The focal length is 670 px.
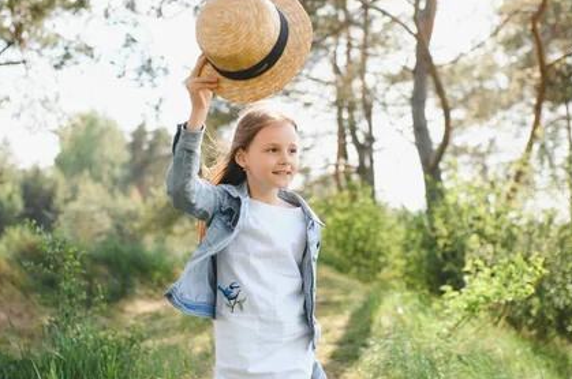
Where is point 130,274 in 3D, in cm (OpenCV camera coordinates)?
(-251, 138, 1079)

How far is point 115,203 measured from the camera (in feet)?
127

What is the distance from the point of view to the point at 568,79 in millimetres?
11402

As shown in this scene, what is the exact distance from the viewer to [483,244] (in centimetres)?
803

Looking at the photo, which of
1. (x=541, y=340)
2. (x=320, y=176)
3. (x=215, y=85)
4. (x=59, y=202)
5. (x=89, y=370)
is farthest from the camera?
(x=59, y=202)

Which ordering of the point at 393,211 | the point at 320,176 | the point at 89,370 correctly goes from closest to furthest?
the point at 89,370
the point at 393,211
the point at 320,176

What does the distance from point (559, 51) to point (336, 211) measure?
6.65 meters

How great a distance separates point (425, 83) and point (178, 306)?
30.8ft

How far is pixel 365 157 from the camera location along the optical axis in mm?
20185

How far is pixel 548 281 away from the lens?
23.6ft

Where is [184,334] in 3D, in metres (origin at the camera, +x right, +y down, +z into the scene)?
(-1.16, 1.66, 7.63)

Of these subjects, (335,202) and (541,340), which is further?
(335,202)

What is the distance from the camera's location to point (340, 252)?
1532 cm

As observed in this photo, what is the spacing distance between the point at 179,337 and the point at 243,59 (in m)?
5.38

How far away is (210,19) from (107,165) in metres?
42.4

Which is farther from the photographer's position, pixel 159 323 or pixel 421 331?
pixel 159 323

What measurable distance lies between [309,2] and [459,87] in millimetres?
9568

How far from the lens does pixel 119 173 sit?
43952 mm

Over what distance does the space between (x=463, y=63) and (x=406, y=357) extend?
46.1 ft

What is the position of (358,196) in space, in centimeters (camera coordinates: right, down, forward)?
(173, 18, 1591)

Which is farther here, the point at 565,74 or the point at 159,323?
the point at 565,74

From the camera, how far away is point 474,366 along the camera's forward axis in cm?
480

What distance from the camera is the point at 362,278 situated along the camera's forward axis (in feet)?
46.3
